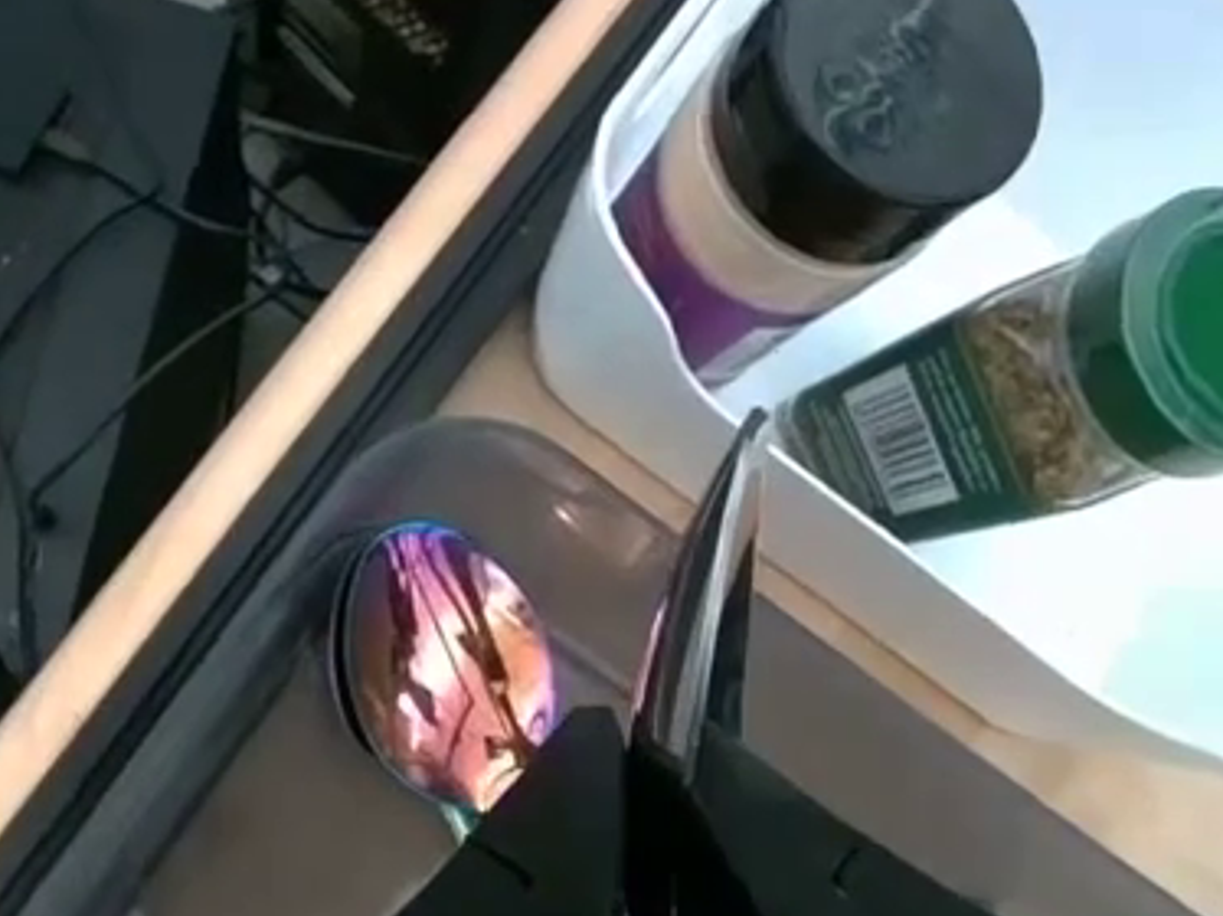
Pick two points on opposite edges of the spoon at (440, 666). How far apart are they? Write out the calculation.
True span: about 4.5 cm
Edge pixels: (365, 740), (520, 590)
Span in pixels = sqrt((520 - 365)^2 + (740 - 590)^2) = 216 px
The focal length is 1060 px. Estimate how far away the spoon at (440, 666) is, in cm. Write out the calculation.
Distance from the camera = focal length * true span / span in pixels = 1060 * 4.5 / 216 = 22.1 cm
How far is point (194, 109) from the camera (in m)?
0.605
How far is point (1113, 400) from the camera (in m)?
0.166
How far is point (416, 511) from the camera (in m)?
0.233
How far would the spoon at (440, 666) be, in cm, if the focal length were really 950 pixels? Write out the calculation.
Distance from the camera = focal length * true span / span in pixels = 950 * 4.5 / 216 = 19.8 cm
